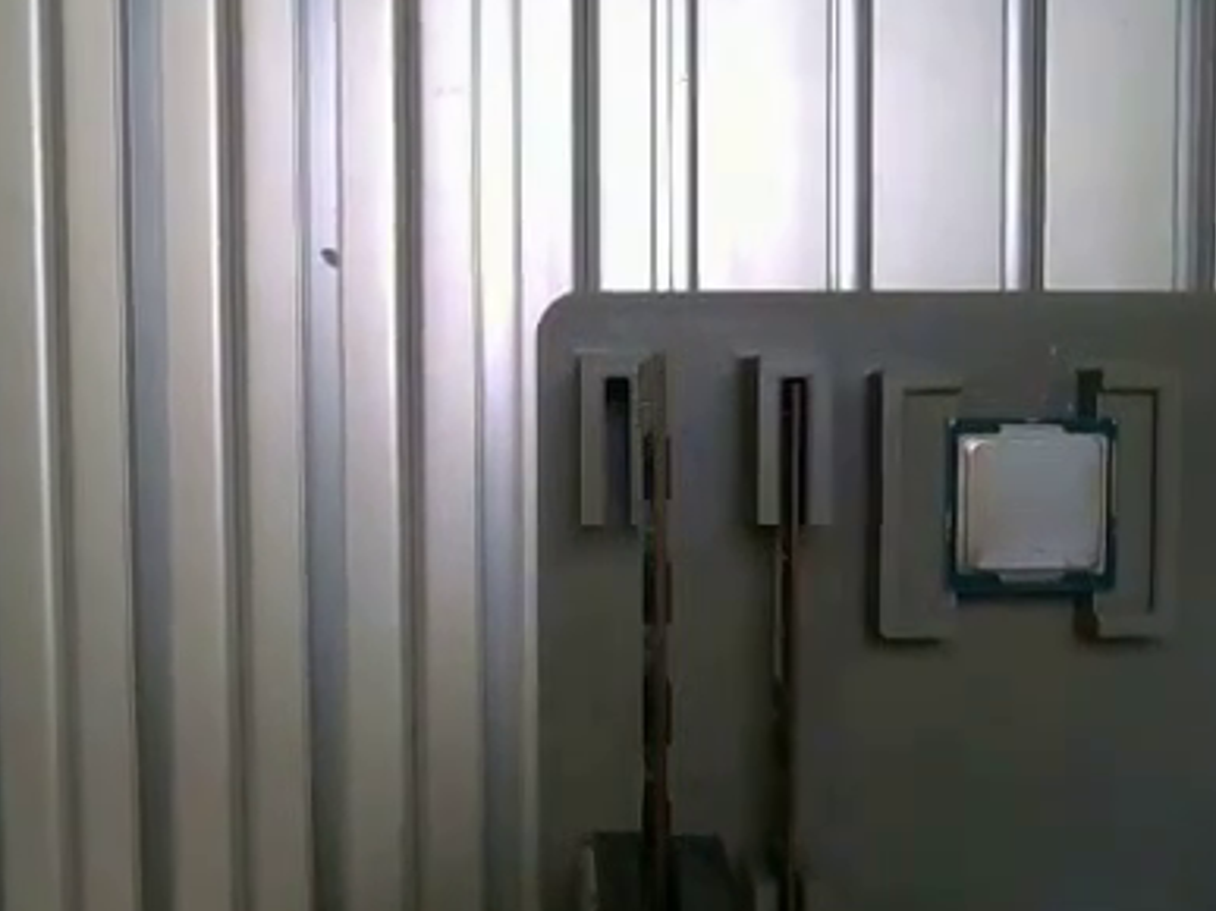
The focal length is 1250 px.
Q: Width of the small square silver processor at (1025, 475) please. Measure in m.
A: 0.033
